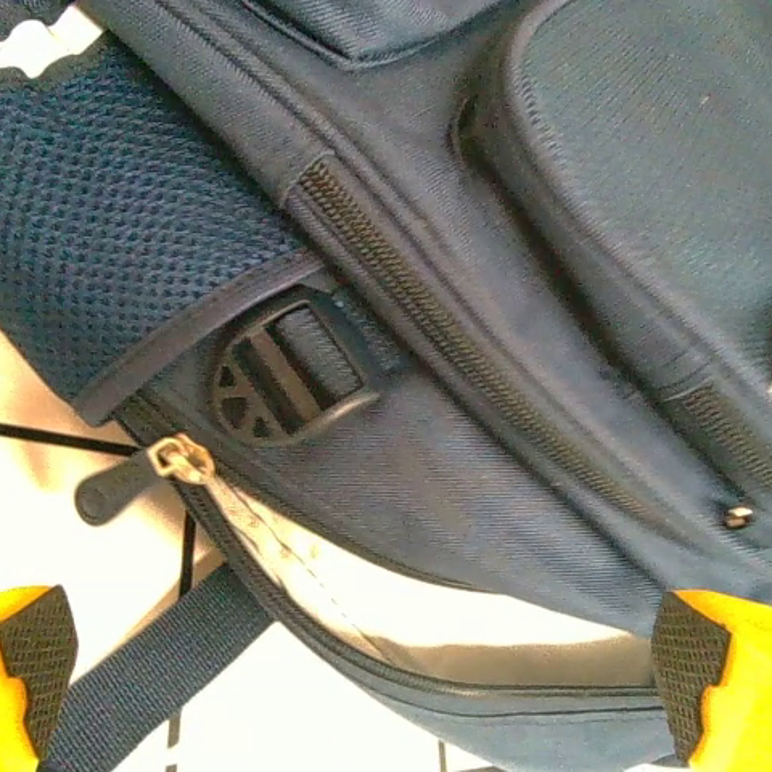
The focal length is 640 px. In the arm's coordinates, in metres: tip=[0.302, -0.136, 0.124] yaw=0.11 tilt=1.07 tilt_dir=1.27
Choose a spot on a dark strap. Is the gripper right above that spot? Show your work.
Dark strap: pixel (161, 668)
Going straight down, the gripper lands at: (122, 661)
Gap right in the image ≈ 0.012 m
Gap up in the image ≈ -0.001 m
Image right, in the arm's axes = (cos(yaw), sin(yaw)) = (cos(0.11), sin(0.11)) = (0.994, 0.110)
Image up, in the arm's axes = (-sin(yaw), cos(yaw)) = (-0.110, 0.994)
Move = gap right * image right + gap up * image up = 0.012 * (0.994, 0.110) + (-0.001) * (-0.110, 0.994) = (0.012, 0.000) m
New position = tip + move = (0.302, -0.136) + (0.012, 0.000) = (0.314, -0.136) m
Length of the move = sqrt(0.012^2 + 0.000^2) = 0.012 m
Lined up (within 0.02 m)? 0.012 < 0.02, so yes
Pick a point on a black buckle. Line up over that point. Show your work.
Black buckle: pixel (272, 401)
Going straight down, the gripper lands at: (122, 661)
Gap right in the image ≈ -0.002 m
Gap up in the image ≈ 0.047 m
Image right, in the arm's axes = (cos(yaw), sin(yaw)) = (cos(0.11), sin(0.11)) = (0.994, 0.110)
Image up, in the arm's axes = (-sin(yaw), cos(yaw)) = (-0.110, 0.994)
Move = gap right * image right + gap up * image up = -0.002 * (0.994, 0.110) + 0.047 * (-0.110, 0.994) = (-0.007, 0.046) m
New position = tip + move = (0.302, -0.136) + (-0.007, 0.046) = (0.295, -0.090) m
Length of the move = sqrt((-0.007)^2 + 0.046^2) = 0.047 m
Lined up already (within 0.02 m)? 0.047 >= 0.02, so no
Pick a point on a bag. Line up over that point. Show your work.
Bag: pixel (441, 288)
Going straight down, the gripper lands at: (122, 661)
Gap right in the image ≈ 0.017 m
Gap up in the image ≈ 0.064 m
Image right, in the arm's axes = (cos(yaw), sin(yaw)) = (cos(0.11), sin(0.11)) = (0.994, 0.110)
Image up, in the arm's axes = (-sin(yaw), cos(yaw)) = (-0.110, 0.994)
Move = gap right * image right + gap up * image up = 0.017 * (0.994, 0.110) + 0.064 * (-0.110, 0.994) = (0.010, 0.065) m
New position = tip + move = (0.302, -0.136) + (0.010, 0.065) = (0.312, -0.071) m
Length of the move = sqrt(0.010^2 + 0.065^2) = 0.066 m
Lined up already (within 0.02 m)? 0.066 >= 0.02, so no
